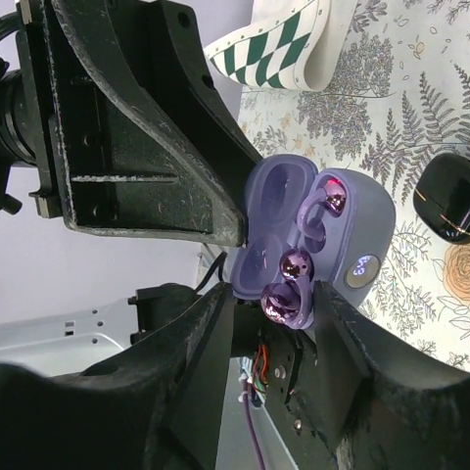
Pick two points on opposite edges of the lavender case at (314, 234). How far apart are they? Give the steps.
Physical size ≈ 5.1 cm
Opposite edges: (248, 223), (387, 248)
Size in the image = sqrt((387 - 248)^2 + (248 - 223)^2) = 141 px
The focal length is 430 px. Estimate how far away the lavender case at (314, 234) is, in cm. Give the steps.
Depth = focal length * physical size / size in the image = 430 * 5.1 / 141 = 15.6 cm
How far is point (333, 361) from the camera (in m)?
0.099
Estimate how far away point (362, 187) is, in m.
0.141
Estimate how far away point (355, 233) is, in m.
0.144
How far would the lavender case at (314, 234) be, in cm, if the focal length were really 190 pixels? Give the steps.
Depth = focal length * physical size / size in the image = 190 * 5.1 / 141 = 6.9 cm
